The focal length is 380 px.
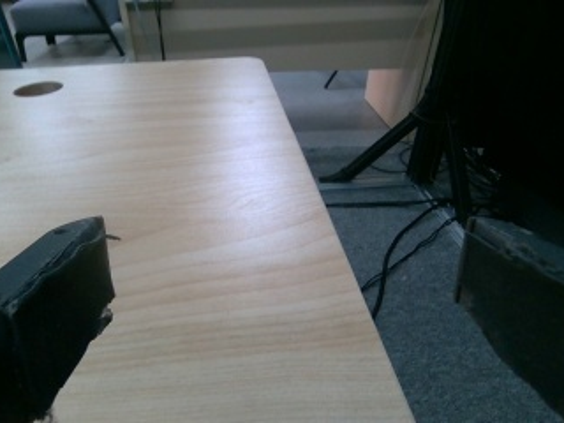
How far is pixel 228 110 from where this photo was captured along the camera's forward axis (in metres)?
0.346

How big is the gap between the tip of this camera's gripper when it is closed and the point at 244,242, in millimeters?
88

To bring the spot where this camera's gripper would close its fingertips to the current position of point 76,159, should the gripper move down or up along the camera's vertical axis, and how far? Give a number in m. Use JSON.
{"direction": "up", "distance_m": 0.044}

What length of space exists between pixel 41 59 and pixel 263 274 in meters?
3.576

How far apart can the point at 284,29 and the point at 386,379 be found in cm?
153.4

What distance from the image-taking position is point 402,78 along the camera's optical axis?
1.724 metres

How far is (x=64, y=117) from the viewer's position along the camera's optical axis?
328 mm

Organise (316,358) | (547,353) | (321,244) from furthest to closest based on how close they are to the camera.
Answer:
1. (321,244)
2. (316,358)
3. (547,353)

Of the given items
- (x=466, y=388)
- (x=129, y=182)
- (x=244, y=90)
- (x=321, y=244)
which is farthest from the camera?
(x=466, y=388)

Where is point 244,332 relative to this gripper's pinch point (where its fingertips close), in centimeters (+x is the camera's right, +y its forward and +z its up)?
(-1.5, 4.1, -4.2)

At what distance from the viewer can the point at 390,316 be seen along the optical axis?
990 mm

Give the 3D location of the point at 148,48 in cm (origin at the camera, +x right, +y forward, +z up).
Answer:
(-50.8, 142.1, 62.3)

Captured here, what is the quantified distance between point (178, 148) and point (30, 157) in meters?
0.108

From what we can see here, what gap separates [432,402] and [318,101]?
1698mm

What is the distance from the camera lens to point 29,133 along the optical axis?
0.300 meters

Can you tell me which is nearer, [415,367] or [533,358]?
[533,358]

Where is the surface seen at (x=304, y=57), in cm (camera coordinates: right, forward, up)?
(8.6, 154.9, 62.0)

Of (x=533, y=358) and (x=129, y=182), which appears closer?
(x=533, y=358)

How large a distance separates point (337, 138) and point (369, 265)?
829 millimetres

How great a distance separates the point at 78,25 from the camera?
2.781 metres

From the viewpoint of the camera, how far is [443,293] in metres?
1.053

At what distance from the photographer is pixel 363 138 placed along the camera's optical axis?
1797 mm

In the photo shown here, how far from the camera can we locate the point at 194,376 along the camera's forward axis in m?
0.137

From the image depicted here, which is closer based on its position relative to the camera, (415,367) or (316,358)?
(316,358)

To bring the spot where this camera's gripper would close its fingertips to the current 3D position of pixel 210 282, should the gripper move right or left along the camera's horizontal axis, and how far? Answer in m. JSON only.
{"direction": "left", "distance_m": 0.033}

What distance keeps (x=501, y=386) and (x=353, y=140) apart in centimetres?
116.6

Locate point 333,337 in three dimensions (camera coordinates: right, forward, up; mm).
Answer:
(20, 154, -50)
